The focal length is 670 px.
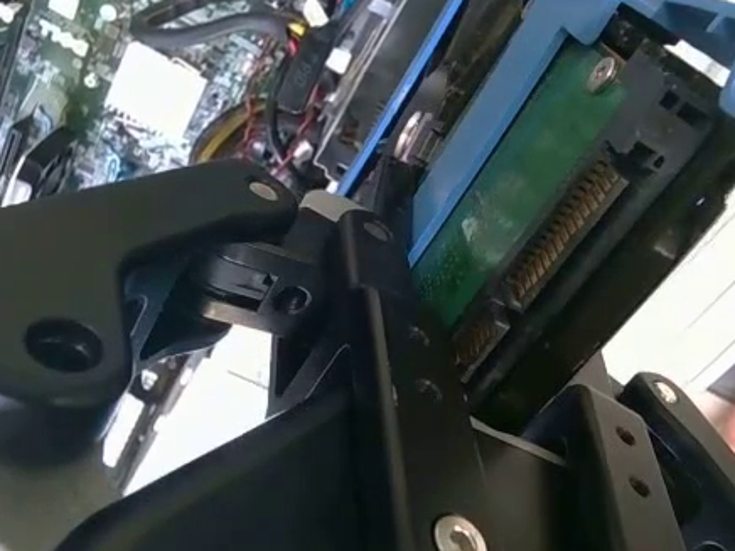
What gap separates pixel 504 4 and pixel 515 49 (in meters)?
0.032

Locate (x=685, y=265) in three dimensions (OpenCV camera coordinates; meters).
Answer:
(0.220, -0.007, 0.446)

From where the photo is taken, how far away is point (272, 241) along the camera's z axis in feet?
0.353

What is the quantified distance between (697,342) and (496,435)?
1.477ft

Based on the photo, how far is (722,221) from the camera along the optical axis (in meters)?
0.426

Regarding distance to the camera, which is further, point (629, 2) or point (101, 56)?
point (101, 56)

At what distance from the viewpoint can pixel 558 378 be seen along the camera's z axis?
0.109 metres

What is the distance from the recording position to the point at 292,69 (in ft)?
1.053

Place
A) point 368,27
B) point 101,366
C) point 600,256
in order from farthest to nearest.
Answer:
point 368,27 > point 600,256 > point 101,366

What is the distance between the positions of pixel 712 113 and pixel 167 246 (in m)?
0.074

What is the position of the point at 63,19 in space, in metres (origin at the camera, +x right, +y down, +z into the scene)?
(-0.164, -0.138, 0.363)

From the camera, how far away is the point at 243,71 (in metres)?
0.371

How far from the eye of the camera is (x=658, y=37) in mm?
101

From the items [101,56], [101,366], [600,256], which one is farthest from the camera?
[101,56]

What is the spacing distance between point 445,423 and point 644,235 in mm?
41

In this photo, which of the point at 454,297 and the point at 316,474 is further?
the point at 454,297

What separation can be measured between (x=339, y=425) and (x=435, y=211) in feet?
0.198

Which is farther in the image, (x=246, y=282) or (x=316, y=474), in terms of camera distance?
(x=246, y=282)

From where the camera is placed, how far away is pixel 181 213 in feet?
0.313

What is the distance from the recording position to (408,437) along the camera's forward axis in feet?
0.247

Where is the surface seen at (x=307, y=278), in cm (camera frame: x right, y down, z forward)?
(-0.9, 0.0, 10.8)

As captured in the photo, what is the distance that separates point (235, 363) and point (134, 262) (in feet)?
0.723

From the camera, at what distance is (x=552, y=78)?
0.115 m
